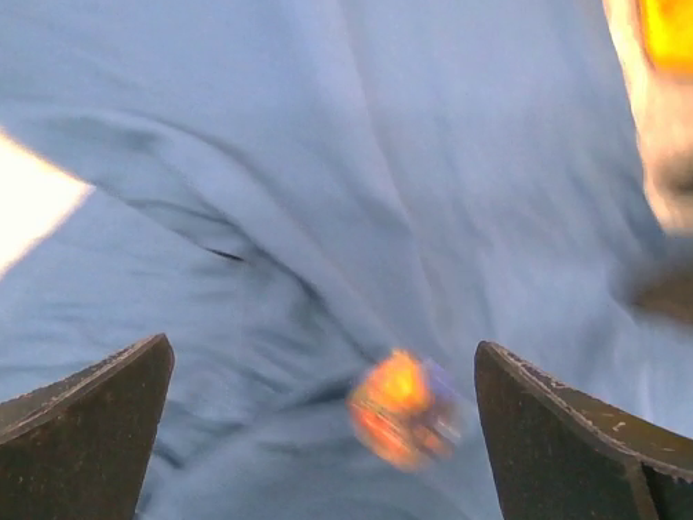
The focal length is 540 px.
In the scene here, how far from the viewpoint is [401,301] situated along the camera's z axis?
1.035ft

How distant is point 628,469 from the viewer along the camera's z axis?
68 millimetres

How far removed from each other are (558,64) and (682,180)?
169 mm

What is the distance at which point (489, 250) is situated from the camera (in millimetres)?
336

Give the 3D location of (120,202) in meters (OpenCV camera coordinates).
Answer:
(-0.121, -0.031, 0.288)

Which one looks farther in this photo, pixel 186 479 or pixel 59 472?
pixel 186 479

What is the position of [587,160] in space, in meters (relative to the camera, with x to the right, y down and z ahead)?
(0.162, -0.066, 0.366)

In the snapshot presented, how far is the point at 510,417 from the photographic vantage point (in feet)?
0.381

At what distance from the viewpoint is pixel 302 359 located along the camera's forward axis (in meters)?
0.295

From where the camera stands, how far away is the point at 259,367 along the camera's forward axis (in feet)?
0.947

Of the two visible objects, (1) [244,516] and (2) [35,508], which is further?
(1) [244,516]

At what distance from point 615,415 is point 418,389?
0.124m

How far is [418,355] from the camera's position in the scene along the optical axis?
31.1 centimetres

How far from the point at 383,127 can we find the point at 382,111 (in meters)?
0.011

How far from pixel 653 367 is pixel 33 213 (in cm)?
38.1

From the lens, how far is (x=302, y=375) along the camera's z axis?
293mm

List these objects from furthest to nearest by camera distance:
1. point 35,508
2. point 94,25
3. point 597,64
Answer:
point 597,64 > point 94,25 > point 35,508

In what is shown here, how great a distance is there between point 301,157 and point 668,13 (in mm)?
276

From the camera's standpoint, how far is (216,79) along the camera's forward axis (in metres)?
0.314

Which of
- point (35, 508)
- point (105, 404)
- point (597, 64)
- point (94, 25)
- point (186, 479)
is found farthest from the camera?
point (597, 64)

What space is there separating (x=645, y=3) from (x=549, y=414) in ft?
1.337

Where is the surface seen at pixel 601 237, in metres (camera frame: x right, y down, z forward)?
(0.168, -0.014, 0.356)
